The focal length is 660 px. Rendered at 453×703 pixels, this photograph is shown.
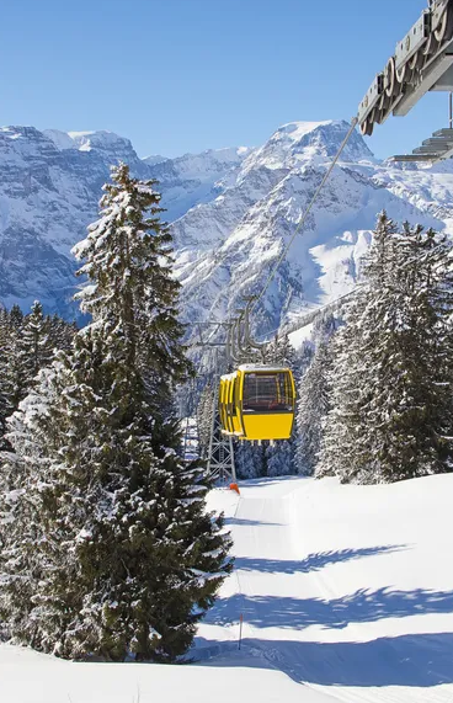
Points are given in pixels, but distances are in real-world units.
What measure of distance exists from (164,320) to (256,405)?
19.1ft

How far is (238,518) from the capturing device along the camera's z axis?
38.7m

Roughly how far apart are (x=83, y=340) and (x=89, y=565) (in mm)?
5442

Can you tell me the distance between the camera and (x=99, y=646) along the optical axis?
13.9 m

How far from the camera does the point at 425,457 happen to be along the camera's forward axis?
31505 mm

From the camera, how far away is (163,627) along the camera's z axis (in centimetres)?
1428

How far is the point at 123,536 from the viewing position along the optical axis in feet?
47.9

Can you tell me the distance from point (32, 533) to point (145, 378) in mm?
4954

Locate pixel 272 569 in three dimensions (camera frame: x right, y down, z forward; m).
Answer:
(1.89, 8.91, 27.08)

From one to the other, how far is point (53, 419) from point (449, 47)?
43.3 feet

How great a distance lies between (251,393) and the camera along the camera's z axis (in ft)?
70.5

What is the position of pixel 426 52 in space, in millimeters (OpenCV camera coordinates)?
(1943, -2905, 6436)

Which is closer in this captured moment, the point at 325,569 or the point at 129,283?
the point at 129,283

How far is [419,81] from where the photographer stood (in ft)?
22.4

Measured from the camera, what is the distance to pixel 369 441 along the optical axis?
33.2 meters

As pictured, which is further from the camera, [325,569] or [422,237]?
[422,237]

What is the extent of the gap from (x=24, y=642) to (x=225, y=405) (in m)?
11.2

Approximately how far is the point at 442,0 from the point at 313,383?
212ft

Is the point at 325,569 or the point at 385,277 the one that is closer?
the point at 325,569

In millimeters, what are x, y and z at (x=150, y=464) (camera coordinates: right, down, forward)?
(-1763, 2637, 15398)

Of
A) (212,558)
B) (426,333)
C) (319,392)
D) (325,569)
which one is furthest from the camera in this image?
(319,392)

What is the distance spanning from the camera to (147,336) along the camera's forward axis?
683 inches

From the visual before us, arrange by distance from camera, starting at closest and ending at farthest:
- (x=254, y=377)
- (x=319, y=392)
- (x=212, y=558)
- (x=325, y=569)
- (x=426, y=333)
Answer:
(x=212, y=558) < (x=254, y=377) < (x=325, y=569) < (x=426, y=333) < (x=319, y=392)
